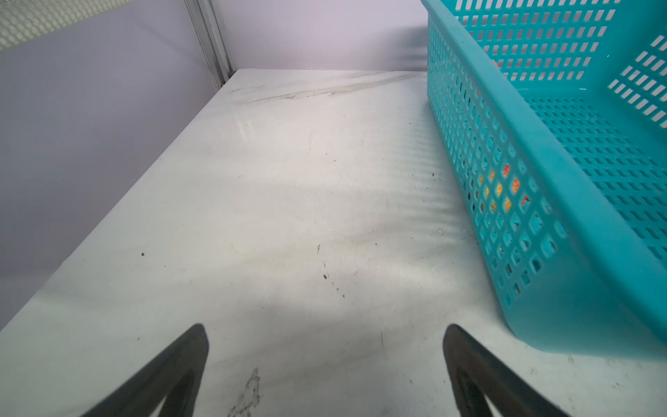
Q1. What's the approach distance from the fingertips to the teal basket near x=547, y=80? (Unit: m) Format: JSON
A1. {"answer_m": 0.26}

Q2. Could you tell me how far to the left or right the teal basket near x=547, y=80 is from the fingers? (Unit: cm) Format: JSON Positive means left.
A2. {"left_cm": -27}

